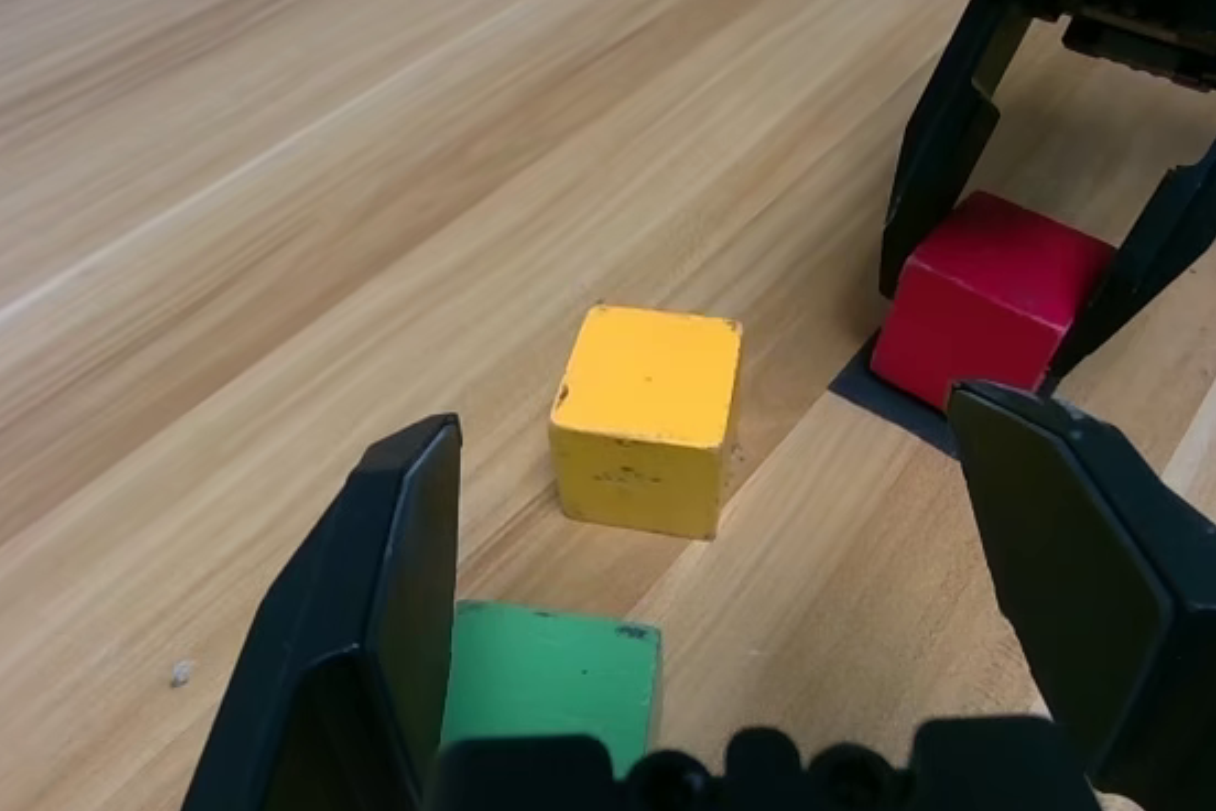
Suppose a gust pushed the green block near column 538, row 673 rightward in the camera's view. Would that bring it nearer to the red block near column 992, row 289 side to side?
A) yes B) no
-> A
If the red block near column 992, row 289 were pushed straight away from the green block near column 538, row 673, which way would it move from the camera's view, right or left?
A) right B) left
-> A
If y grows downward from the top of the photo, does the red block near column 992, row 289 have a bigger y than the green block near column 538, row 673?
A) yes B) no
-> B
